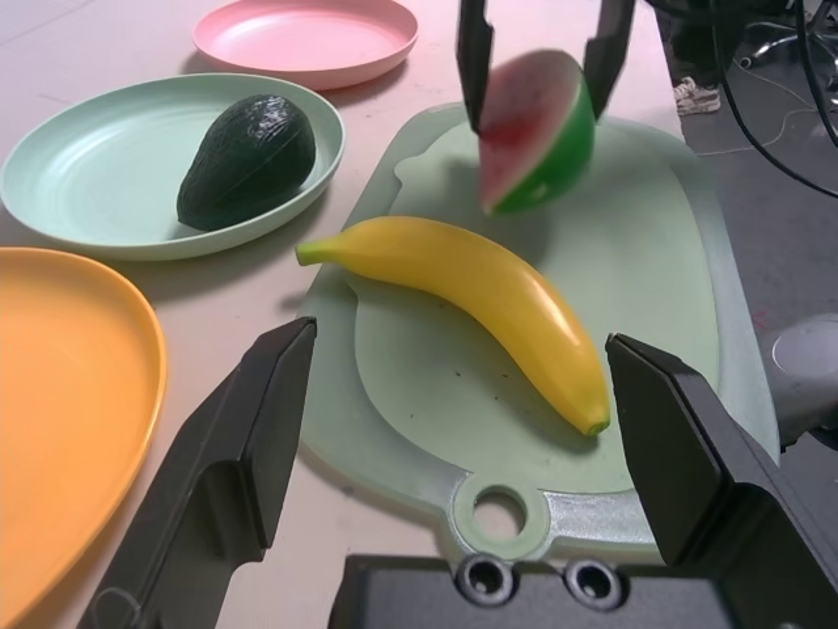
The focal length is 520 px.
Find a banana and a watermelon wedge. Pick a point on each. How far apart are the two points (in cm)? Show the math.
Banana: pixel (437, 258), depth ≈ 25.1 cm
Watermelon wedge: pixel (537, 118), depth ≈ 26.5 cm
Gap in the image plane ≈ 9.1 cm
Depth gap = 26.5 − 25.1 = 1.4 cm
Straight-line distance = √(gap in the image plane² + depth gap²) = √(9.1² + 1.4²) = 9.2 cm
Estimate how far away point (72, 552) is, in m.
0.17
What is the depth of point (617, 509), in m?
0.19
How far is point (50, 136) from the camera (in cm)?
32.6
